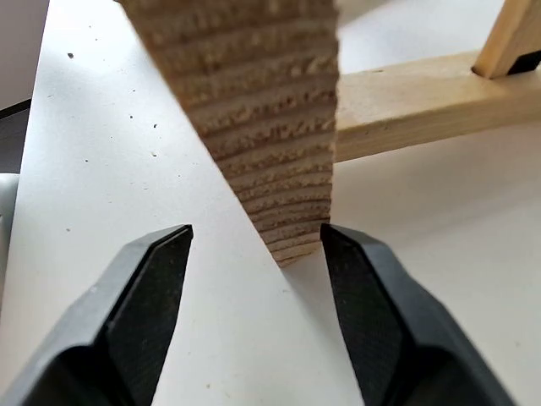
> Give the depth of the spot at (73, 144) relative to the camera. A rough figure will do. Write numbers in words.
Sixteen centimetres.
> The spot at (279, 347) is how far from the spot at (17, 370)? A rough figure will do. Write numbers in words.
Eleven centimetres.
> What's nearer the camera in this picture, the spot at (535, 128) or the spot at (279, 347)?
The spot at (279, 347).
> What's the distance from my viewpoint to the spot at (17, 370)? A rough figure will do. Write numbers in words.
Ten centimetres.
> Distance from camera: which is greater, the spot at (227, 365) or the spot at (136, 186)?
The spot at (136, 186).
> What's the straight distance from the spot at (136, 186) over to the spot at (129, 152)? A rough figure will do. Write numbers in words.
Three centimetres.
> What distance separates the spot at (129, 152) from the camera? A rough figure will do. Write numbers in words.
Fifteen centimetres.
